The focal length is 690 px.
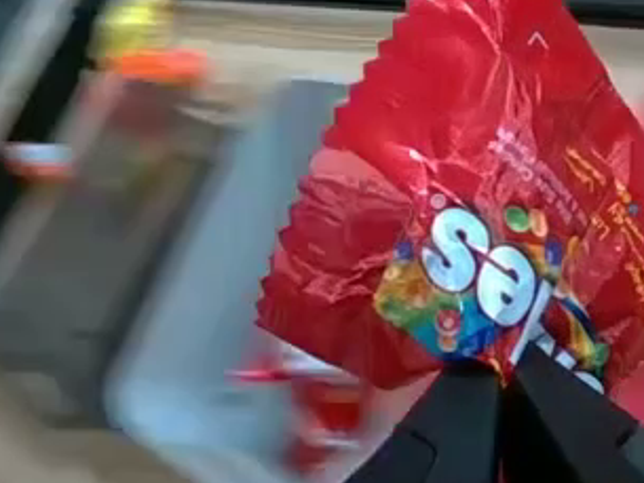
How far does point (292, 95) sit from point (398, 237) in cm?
28.8

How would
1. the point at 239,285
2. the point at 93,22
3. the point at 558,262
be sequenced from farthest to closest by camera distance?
the point at 93,22 > the point at 239,285 > the point at 558,262

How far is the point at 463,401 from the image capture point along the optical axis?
79 millimetres

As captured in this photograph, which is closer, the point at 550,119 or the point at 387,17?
the point at 550,119

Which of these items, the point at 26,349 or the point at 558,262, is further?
the point at 26,349

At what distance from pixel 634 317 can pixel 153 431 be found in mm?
283

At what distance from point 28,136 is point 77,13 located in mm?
131

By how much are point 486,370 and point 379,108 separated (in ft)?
0.147

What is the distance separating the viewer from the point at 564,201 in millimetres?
103

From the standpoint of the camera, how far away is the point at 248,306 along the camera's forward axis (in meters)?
0.403

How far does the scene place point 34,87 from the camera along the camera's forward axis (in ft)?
2.302

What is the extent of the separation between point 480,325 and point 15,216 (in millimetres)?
629

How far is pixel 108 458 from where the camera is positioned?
47.1 cm

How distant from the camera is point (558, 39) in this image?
10.8 centimetres

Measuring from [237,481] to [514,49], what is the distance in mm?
255

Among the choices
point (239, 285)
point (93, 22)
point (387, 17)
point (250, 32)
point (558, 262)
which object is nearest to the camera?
point (558, 262)

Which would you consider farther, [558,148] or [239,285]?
[239,285]

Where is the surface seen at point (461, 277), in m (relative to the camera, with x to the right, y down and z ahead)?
(0.020, 0.005, 0.097)

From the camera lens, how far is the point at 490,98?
4.07 inches

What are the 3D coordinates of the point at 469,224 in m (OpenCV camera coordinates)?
(0.022, -0.003, 0.099)

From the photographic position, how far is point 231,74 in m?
0.550

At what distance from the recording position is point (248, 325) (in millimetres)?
405

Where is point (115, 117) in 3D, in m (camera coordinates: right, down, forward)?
(-0.138, -0.085, 0.502)
